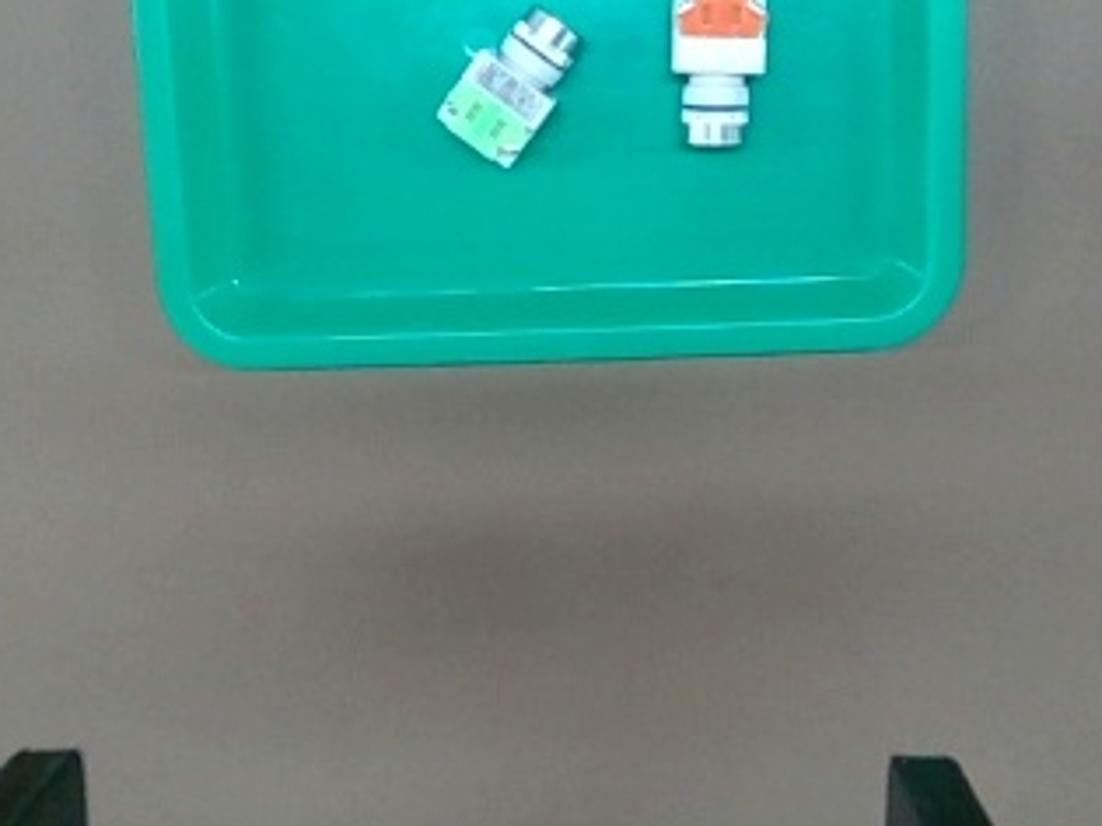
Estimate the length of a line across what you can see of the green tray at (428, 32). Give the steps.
True size: about 33.1 cm
Opposite edges: (137, 46), (965, 8)
Size in pixels = sqrt((965 - 137)^2 + (46 - 8)^2) = 829 px
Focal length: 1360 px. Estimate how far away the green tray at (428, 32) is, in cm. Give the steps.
Distance = focal length * true size / size in pixels = 1360 * 33.1 / 829 = 54.3 cm
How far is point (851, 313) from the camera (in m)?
0.556
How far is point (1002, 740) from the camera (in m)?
0.611
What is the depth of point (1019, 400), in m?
0.586
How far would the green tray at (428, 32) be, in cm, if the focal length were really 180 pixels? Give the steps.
Distance = focal length * true size / size in pixels = 180 * 33.1 / 829 = 7.2 cm
